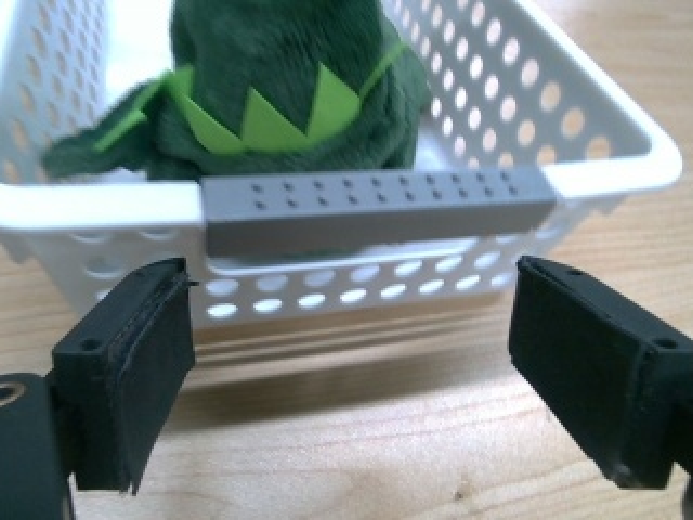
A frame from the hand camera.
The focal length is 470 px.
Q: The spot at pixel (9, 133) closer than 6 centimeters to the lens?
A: no
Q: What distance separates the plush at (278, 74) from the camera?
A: 11.8 centimeters
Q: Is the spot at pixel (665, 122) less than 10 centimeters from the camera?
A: no
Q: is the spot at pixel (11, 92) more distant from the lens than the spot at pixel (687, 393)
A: yes
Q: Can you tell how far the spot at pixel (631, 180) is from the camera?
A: 12.2 centimeters
